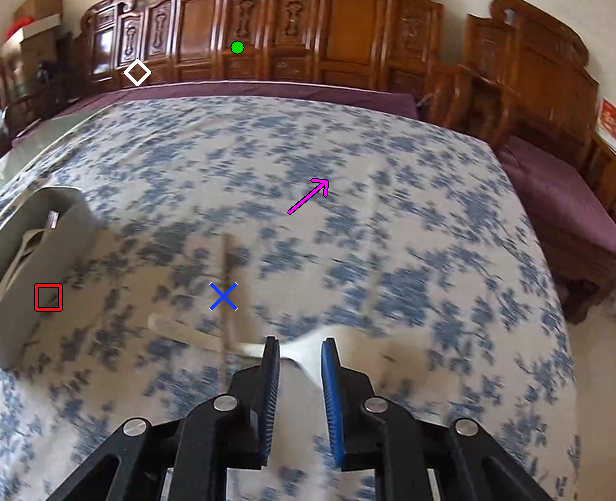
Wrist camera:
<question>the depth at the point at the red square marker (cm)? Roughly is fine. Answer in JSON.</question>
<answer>{"value_cm": 21}</answer>
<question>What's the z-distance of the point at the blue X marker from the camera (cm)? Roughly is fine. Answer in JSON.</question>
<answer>{"value_cm": 23}</answer>
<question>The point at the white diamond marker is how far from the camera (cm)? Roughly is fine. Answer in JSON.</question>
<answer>{"value_cm": 118}</answer>
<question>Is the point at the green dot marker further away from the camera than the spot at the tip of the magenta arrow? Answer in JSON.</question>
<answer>{"value": true}</answer>
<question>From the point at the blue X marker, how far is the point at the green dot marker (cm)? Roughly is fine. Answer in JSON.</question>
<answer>{"value_cm": 128}</answer>
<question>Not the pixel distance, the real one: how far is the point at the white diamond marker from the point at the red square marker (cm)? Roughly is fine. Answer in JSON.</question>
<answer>{"value_cm": 155}</answer>
